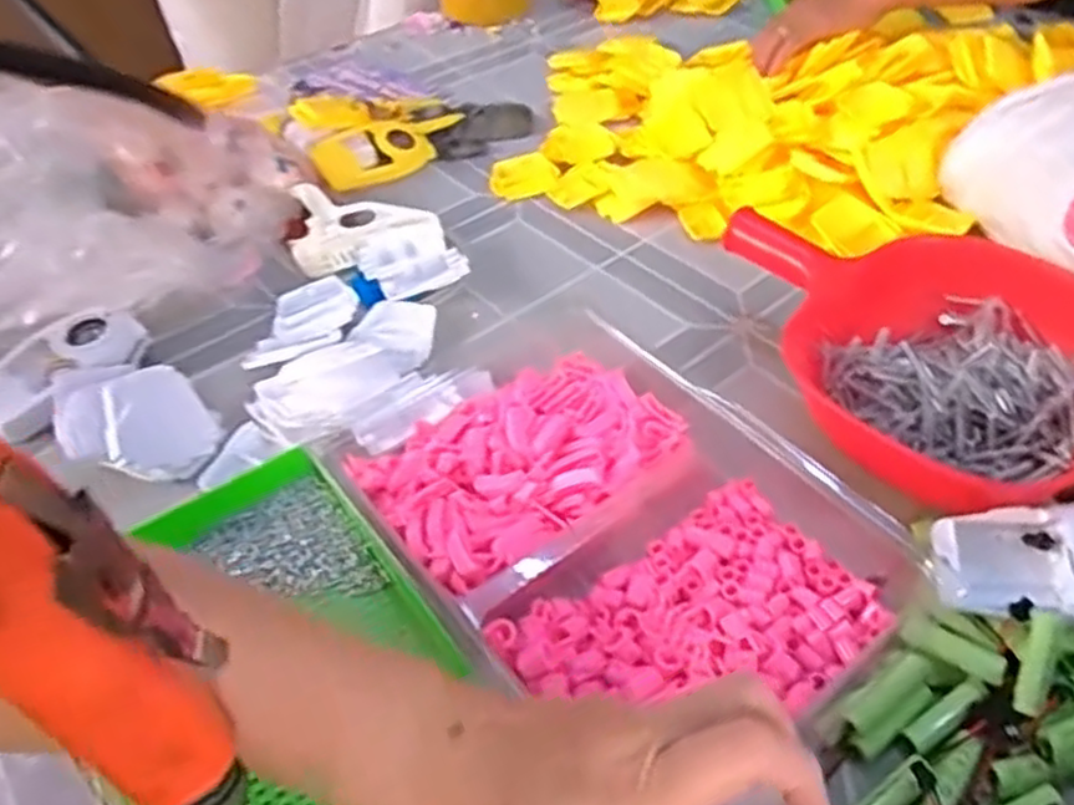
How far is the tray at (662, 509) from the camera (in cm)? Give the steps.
Opposite edges: (493, 352), (904, 614)
Physical size ≈ 28.9 cm
Apparent size = sqrt((904 - 493)^2 + (614 - 352)^2) = 487 px
Focal length ≈ 840 px
Depth = focal length * physical size / apparent size = 840 * 28.9 / 487 = 49.8 cm
